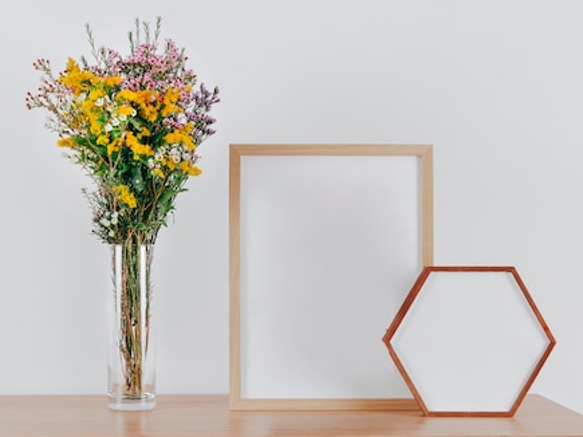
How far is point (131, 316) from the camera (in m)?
2.004
